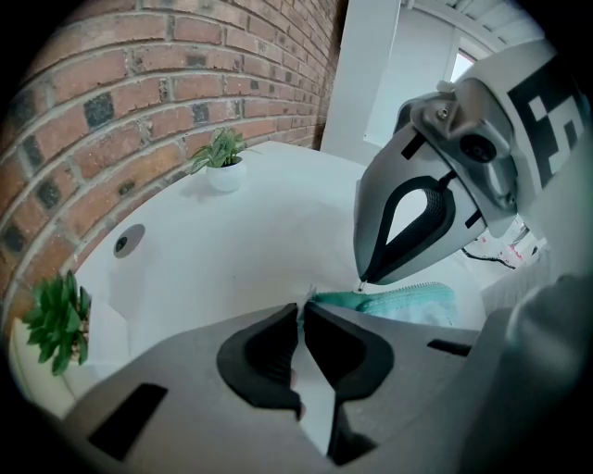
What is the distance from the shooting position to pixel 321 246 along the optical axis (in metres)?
0.156

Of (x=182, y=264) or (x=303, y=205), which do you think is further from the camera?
(x=303, y=205)

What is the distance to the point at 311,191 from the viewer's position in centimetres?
23.2

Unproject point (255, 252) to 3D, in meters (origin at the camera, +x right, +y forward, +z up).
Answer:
(-0.044, 0.141, -0.017)

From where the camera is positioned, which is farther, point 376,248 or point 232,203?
point 232,203

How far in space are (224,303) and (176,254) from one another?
8.3cm

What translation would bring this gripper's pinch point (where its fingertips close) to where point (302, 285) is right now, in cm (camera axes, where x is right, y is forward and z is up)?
(-0.4, 1.4, 0.8)

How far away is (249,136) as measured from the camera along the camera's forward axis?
35.3 centimetres

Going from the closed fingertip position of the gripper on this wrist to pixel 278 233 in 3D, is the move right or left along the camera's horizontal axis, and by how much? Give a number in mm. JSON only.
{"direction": "left", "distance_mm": 30}

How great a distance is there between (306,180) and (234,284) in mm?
215

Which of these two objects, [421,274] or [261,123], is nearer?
[421,274]

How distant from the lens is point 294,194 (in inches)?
8.58

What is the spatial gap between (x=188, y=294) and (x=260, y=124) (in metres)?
0.486

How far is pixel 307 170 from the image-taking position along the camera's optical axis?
0.939 ft

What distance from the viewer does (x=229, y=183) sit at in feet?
0.612

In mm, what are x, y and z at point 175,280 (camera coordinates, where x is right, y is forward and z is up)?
(-118, 107, -43)

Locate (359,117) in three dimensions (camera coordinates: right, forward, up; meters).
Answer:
(0.350, 0.616, 0.681)

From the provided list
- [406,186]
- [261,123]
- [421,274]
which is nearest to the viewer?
[406,186]

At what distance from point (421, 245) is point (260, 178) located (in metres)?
0.254

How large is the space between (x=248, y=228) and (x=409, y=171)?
0.159 m

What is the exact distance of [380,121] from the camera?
811mm

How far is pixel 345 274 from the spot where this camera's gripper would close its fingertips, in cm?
5.0

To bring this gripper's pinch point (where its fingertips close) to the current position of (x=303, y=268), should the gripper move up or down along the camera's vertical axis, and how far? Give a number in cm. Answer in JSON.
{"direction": "up", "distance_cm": 2.2}

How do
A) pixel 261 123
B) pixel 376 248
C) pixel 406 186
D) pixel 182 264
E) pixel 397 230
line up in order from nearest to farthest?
pixel 406 186 → pixel 376 248 → pixel 182 264 → pixel 397 230 → pixel 261 123

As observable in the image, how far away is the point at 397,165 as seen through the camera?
0.221 ft

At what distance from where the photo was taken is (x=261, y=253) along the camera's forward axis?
141mm

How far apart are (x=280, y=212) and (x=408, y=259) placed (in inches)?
6.02
